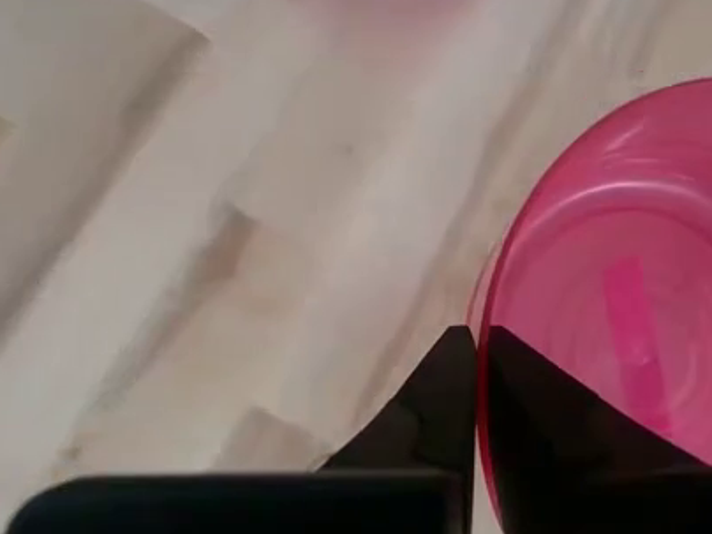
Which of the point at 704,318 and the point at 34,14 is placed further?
the point at 34,14

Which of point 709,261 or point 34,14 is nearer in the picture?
point 709,261

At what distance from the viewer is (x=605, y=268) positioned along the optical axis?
13.8 centimetres

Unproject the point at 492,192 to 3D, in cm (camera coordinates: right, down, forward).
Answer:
(6.1, -3.3, 24.8)

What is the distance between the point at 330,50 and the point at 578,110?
11.6 centimetres

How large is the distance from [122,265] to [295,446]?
3.88 inches

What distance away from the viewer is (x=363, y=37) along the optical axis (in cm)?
25.2

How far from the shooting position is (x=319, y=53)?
25.0cm

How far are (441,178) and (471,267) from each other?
0.133ft

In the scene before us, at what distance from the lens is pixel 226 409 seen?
23.4 centimetres

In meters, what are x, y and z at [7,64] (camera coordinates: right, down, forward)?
(-0.137, -0.081, 0.242)

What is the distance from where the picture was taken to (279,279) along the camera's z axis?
24.0 cm

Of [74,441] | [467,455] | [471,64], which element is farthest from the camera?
[471,64]

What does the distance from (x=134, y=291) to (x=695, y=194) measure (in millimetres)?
201

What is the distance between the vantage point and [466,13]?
0.839 feet

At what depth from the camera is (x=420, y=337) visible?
0.787ft

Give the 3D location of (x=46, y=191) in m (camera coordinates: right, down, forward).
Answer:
(-0.120, -0.030, 0.238)

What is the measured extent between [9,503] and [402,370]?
15.2cm

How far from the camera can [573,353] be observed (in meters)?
0.137

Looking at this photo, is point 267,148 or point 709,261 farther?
point 267,148

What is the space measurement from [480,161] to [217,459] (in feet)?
0.536

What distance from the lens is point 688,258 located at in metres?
0.137

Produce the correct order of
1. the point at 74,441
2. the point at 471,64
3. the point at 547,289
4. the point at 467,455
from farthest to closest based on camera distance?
the point at 471,64, the point at 74,441, the point at 547,289, the point at 467,455
